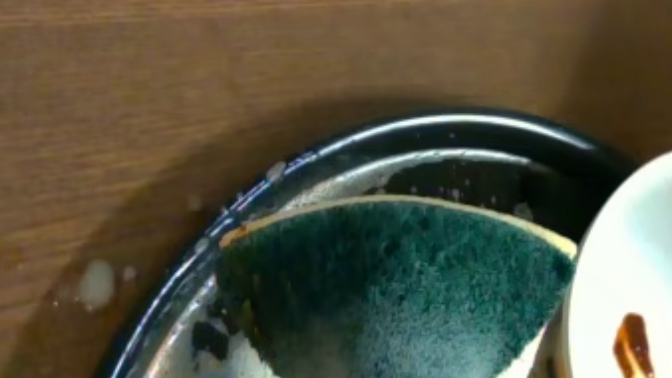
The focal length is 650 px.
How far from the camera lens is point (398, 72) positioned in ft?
1.000

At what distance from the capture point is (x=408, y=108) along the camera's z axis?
30.1 centimetres

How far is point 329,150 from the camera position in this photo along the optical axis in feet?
0.853

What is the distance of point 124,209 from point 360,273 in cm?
18.0

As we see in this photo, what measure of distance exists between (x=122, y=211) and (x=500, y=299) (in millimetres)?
187

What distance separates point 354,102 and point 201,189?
3.15 inches

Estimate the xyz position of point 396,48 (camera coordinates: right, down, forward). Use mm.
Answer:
(30, -66, 308)

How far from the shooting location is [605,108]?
351 mm

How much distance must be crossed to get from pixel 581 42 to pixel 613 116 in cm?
4.6

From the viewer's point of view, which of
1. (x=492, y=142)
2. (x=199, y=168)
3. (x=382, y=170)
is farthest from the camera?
(x=492, y=142)

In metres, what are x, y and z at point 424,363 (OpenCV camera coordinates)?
(0.011, 0.022, 0.079)

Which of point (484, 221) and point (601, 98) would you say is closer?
point (484, 221)

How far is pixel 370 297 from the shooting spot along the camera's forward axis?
8.0cm

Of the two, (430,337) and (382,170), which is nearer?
(430,337)

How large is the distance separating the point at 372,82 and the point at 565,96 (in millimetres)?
116

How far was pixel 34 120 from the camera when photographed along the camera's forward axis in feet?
0.791

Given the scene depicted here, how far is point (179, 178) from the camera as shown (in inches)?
9.97

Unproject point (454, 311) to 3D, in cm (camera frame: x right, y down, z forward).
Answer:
(1.5, 1.6, 8.2)

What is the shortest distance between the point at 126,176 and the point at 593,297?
20.6cm

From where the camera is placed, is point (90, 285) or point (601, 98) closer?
point (90, 285)

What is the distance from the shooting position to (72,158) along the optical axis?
0.794 ft

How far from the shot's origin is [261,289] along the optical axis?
0.085 meters

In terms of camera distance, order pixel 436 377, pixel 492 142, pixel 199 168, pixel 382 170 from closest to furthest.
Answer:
pixel 436 377, pixel 199 168, pixel 382 170, pixel 492 142
